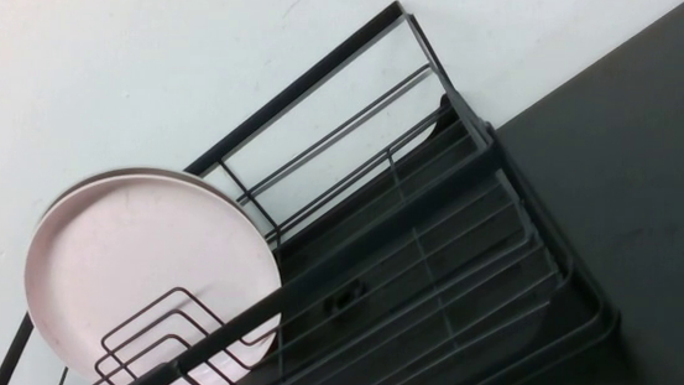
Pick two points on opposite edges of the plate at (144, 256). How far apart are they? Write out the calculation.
Real size ≈ 18.2 cm
Edges: (38, 329), (229, 200)
Size in the image = √((229 - 38)² + (329 - 200)²) = 230 px
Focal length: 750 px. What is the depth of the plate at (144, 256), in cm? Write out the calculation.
Depth = focal length × real size / size in the image = 750 × 18.2 / 230 = 59.3 cm
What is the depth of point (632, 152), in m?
0.508
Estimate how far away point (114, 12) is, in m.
0.609
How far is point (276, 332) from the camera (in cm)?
61.3
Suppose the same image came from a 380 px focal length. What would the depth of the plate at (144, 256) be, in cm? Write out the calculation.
Depth = focal length × real size / size in the image = 380 × 18.2 / 230 = 30.1 cm
